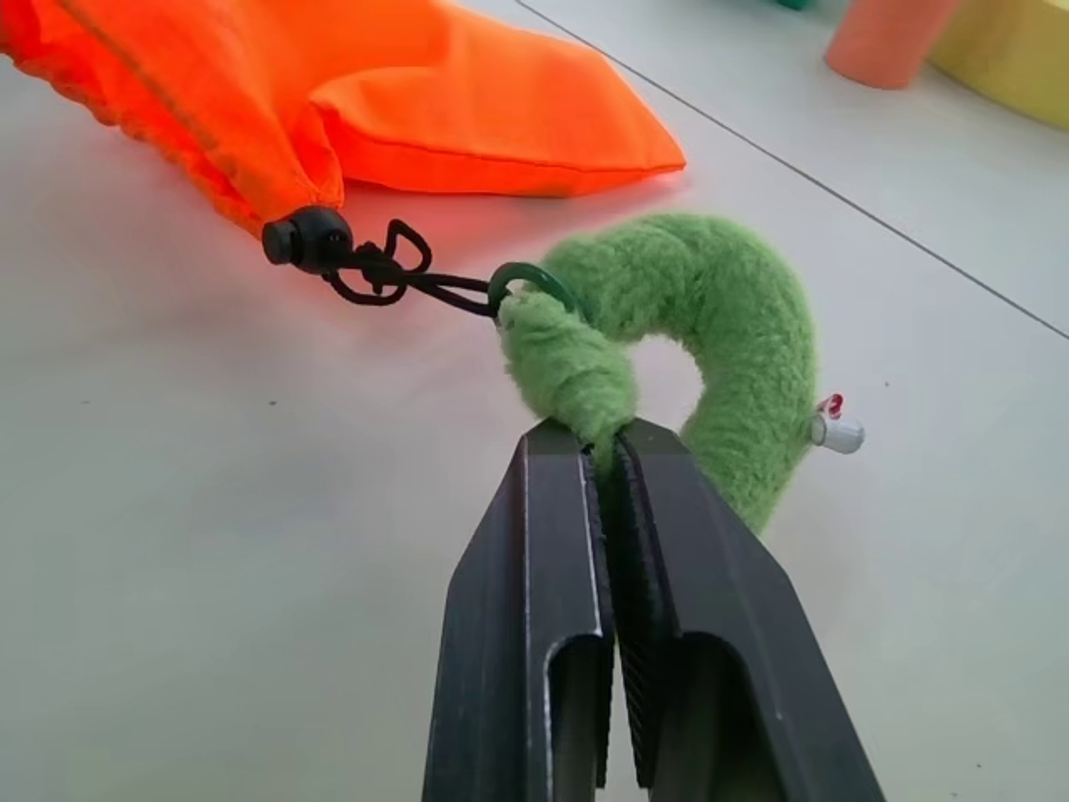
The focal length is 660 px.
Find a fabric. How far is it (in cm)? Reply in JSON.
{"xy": [276, 99], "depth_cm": 18.8}
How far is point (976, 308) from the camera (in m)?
0.249
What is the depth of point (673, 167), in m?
0.263
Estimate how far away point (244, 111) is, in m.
0.169
